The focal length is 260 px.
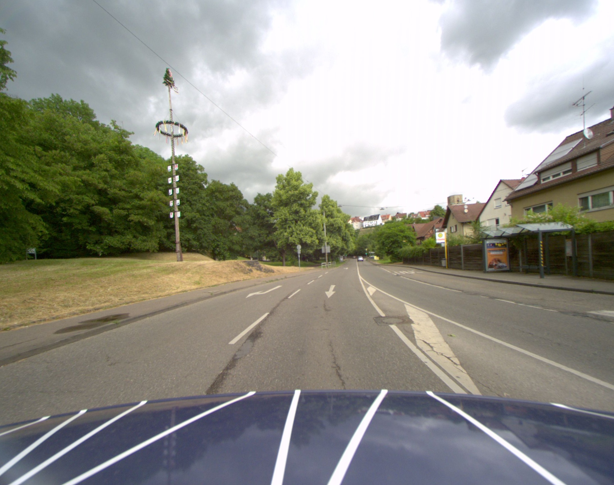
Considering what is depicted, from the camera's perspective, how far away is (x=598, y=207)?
1959 cm

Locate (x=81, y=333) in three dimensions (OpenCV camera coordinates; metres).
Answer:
(-5.35, 2.15, 5.72)

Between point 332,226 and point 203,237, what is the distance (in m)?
25.2

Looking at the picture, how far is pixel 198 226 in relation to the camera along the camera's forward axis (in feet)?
124

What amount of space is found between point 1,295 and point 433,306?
1451cm

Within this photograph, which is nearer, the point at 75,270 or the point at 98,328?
the point at 98,328

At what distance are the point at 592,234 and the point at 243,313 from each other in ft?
49.1

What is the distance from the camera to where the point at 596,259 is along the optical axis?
450 inches

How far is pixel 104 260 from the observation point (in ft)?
78.1

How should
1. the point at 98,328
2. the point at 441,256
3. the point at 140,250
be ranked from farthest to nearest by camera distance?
the point at 140,250 → the point at 441,256 → the point at 98,328

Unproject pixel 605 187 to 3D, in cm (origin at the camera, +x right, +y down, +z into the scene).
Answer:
(2069, -377, 1894)

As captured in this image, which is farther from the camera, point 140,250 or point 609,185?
point 140,250

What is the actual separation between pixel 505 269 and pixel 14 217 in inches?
1301

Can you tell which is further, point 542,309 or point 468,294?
point 468,294

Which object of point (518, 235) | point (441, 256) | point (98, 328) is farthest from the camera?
point (441, 256)

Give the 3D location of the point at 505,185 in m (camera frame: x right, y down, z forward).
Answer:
(26.59, -7.57, 36.19)

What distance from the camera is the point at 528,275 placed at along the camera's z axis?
49.8ft

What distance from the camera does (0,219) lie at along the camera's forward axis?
16569 mm

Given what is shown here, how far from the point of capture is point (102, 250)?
89.6ft

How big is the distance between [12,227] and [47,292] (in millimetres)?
14318

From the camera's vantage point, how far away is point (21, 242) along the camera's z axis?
19.7 meters

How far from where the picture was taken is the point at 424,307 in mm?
8326

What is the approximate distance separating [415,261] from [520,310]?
2973cm
